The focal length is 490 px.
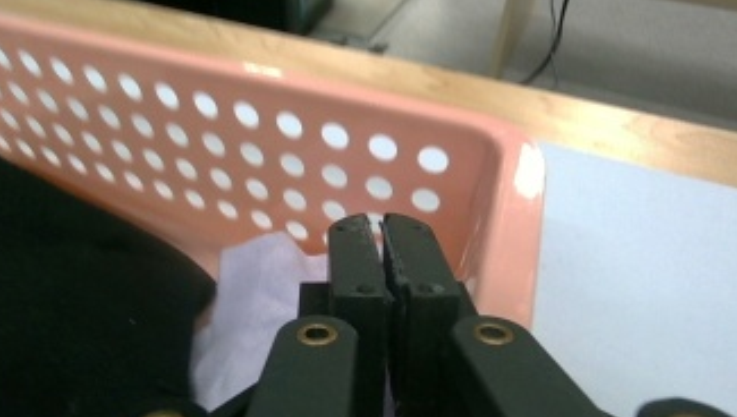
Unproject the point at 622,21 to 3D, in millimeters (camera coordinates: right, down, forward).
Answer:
(955, -705, 1955)

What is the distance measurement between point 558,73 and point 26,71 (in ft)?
5.733

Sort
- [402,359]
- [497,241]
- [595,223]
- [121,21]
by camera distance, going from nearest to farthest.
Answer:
[402,359]
[497,241]
[595,223]
[121,21]

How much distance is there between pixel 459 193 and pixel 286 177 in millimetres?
58

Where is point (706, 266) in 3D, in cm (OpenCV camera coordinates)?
(13.7, 2.4, 20.7)

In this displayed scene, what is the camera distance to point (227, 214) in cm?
19.1

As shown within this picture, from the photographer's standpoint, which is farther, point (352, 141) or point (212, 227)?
point (212, 227)

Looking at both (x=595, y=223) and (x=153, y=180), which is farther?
(x=595, y=223)

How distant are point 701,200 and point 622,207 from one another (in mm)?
37

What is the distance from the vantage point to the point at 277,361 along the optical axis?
0.064m

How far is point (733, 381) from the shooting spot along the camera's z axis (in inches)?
6.78

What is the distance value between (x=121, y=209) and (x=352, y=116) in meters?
0.132

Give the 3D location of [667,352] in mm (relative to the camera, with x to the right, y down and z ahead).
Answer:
(107, 52, 180)

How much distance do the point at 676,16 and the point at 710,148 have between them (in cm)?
206.8

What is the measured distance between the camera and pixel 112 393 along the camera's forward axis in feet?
0.447

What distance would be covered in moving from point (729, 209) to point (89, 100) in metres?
0.272

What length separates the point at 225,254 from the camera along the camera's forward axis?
193 mm

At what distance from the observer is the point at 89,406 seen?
0.437 ft

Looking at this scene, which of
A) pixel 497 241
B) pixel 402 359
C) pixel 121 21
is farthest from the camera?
pixel 121 21

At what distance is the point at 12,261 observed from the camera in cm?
15.1

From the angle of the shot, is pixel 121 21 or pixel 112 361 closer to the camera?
pixel 112 361

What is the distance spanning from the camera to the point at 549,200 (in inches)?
9.13

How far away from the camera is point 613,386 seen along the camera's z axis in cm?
17.0
